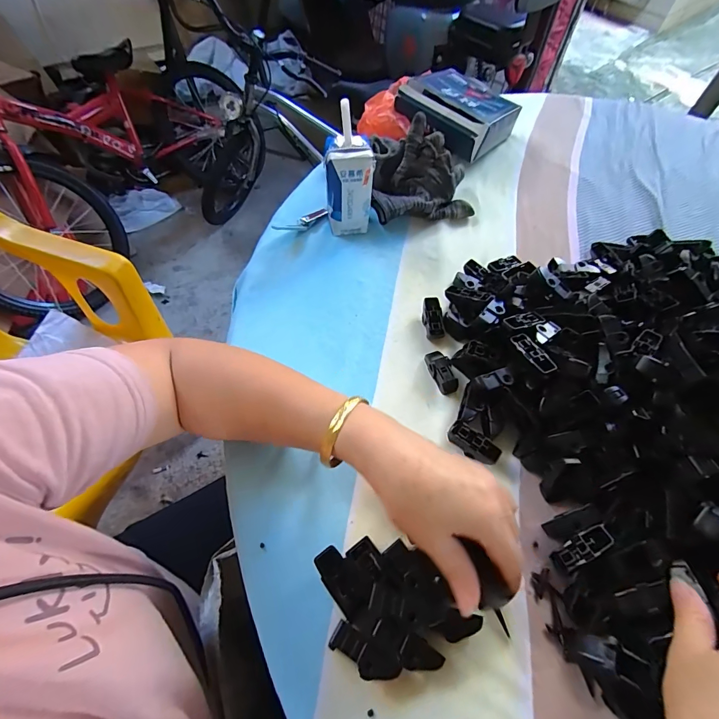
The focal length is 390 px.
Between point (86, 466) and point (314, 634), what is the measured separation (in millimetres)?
191

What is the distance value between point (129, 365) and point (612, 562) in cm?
38.7

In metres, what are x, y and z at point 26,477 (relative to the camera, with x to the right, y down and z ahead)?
(-0.173, 0.061, 0.201)

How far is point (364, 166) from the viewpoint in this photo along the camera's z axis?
1.344 ft

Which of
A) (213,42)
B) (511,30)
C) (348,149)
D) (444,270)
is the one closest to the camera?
(348,149)

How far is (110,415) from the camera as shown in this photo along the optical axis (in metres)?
0.247

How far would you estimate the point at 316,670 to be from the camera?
0.262 m

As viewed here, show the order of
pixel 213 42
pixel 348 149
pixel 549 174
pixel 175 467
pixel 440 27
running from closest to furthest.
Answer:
1. pixel 348 149
2. pixel 549 174
3. pixel 175 467
4. pixel 440 27
5. pixel 213 42

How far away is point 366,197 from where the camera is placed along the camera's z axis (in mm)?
444

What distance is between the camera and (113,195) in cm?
166.9

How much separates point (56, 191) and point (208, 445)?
3.472ft

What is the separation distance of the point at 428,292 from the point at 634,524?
28.5cm

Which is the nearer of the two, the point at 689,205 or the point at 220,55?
the point at 689,205

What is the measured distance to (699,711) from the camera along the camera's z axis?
0.197 metres

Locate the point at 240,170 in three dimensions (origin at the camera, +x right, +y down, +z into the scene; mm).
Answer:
(-494, -781, 1601)

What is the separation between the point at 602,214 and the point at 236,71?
101.58 inches

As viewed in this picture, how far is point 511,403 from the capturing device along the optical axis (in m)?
0.346

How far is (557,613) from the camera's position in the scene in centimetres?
28.8

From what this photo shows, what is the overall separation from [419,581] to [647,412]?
0.233m

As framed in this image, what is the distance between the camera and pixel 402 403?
1.195 feet

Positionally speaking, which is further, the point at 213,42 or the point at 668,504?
the point at 213,42

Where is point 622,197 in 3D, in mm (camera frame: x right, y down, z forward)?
(397, -244, 583)
